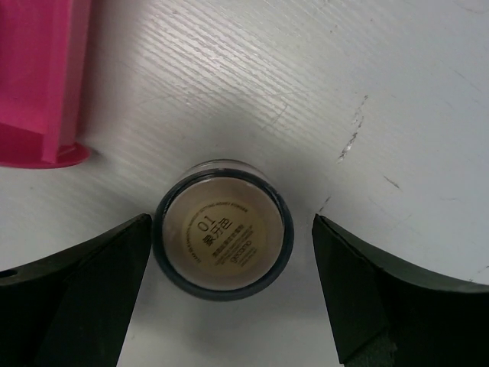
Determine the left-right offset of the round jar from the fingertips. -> left: 0.3 cm
